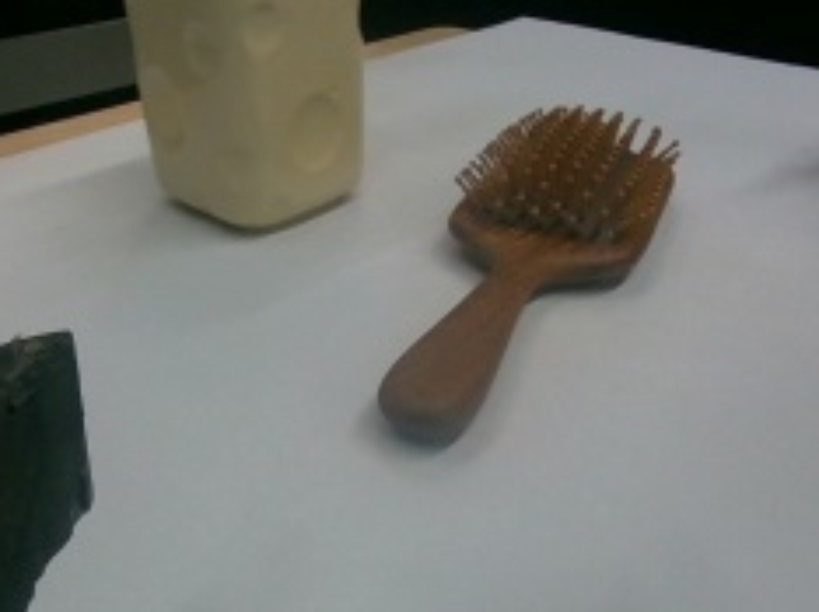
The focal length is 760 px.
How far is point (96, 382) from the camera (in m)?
0.257
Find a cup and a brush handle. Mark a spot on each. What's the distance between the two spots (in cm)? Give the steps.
Cup: at (243, 5), depth ≈ 28.8 cm
Brush handle: at (435, 379), depth ≈ 22.9 cm
Difference in the image plane ≈ 15.6 cm
Depth difference = 28.8 - 22.9 = 5.9 cm
Straight-line distance = √(difference in the image plane² + depth difference²) = √(15.6² + 5.9²) = 16.7 cm
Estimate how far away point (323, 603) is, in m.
0.185
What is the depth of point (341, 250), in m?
0.337
